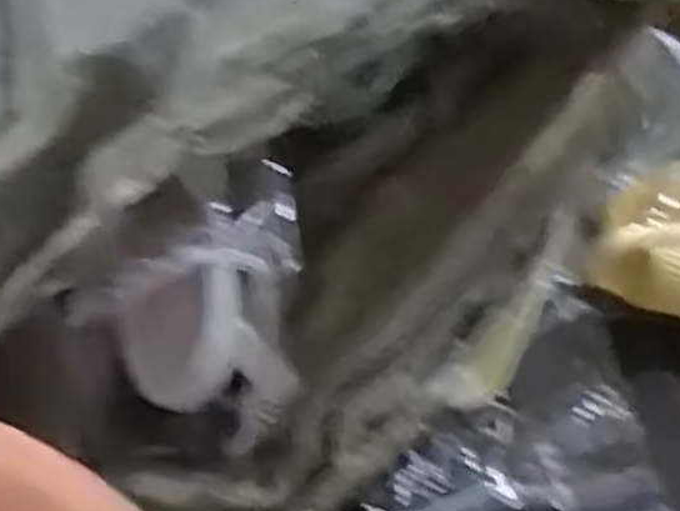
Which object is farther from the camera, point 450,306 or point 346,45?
point 450,306

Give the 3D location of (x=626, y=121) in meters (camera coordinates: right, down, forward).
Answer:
(0.206, -0.096, 0.655)

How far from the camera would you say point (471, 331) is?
633 mm

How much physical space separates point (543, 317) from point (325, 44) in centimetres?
25.4

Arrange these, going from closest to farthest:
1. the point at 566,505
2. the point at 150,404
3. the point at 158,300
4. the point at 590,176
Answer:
the point at 158,300
the point at 150,404
the point at 566,505
the point at 590,176

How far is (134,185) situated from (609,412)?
358mm

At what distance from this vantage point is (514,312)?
0.65m

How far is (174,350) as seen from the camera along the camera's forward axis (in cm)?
53.1

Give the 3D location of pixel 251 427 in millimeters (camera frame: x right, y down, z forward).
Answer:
(-56, 110, 584)

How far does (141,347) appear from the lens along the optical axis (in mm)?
519

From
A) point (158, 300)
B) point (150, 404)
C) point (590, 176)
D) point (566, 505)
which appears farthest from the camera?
point (590, 176)

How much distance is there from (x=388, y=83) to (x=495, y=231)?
0.416ft

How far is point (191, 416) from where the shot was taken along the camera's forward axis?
57.3cm

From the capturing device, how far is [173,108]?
0.55 metres

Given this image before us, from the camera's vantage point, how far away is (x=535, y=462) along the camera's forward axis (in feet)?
2.06

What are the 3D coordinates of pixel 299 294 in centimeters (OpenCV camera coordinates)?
(-3.0, 3.0, 69.9)

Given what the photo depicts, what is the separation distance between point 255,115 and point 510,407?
10.71 inches

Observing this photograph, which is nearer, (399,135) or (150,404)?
(150,404)

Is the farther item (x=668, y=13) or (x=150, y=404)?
(x=668, y=13)

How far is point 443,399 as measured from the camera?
2.051ft

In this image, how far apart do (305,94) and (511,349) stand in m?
0.24

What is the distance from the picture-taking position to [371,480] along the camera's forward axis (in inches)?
23.43

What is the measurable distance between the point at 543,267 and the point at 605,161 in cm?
9.8
